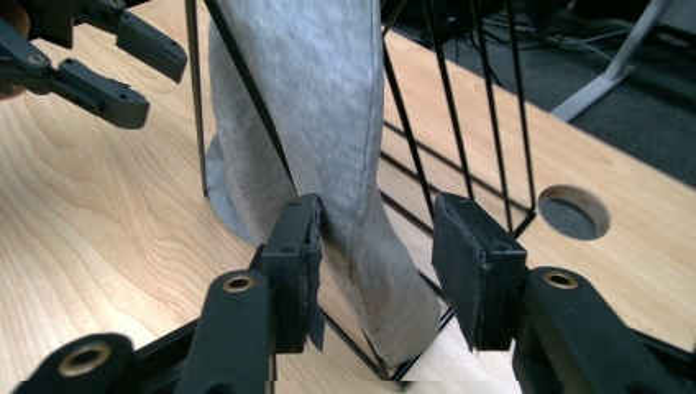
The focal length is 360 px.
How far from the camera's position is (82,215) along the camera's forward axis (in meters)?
0.27

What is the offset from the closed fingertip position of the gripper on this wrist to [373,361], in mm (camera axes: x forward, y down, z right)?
(92, 88, 6)

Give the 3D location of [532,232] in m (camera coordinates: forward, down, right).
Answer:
(0.252, 0.025, 0.132)

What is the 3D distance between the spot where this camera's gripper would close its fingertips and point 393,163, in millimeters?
183

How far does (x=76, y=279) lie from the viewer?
9.33 inches

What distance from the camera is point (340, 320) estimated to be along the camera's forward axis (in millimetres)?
219

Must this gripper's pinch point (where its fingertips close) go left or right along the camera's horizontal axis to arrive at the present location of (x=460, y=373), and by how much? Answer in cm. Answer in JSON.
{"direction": "right", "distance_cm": 5.5}

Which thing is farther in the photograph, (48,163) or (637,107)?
(637,107)

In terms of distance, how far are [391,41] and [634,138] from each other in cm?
121.2

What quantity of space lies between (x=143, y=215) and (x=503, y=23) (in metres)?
1.83

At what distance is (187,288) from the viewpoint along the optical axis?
232 millimetres

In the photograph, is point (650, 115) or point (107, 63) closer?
point (107, 63)

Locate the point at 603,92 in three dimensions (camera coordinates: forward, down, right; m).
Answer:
(1.293, -0.380, 0.935)

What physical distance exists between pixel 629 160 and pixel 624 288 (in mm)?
121

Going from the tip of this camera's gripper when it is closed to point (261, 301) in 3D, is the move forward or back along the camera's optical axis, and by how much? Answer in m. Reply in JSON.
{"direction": "back", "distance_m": 0.050}

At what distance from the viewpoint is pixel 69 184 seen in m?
0.29

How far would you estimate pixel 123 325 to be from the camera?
0.714 feet

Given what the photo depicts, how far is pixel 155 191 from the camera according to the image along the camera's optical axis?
0.28 meters

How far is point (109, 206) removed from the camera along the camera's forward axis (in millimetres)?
274

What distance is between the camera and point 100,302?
227mm

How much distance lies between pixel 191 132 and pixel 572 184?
323mm

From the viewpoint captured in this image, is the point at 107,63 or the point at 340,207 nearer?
the point at 340,207

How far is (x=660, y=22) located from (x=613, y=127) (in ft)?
1.12

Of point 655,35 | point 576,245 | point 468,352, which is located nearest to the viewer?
point 468,352

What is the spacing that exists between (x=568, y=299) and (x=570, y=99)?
1.48 m

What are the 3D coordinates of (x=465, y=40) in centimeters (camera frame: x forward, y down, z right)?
(157.4, -69.3, 52.3)

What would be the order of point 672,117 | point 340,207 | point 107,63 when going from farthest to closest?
point 672,117
point 107,63
point 340,207
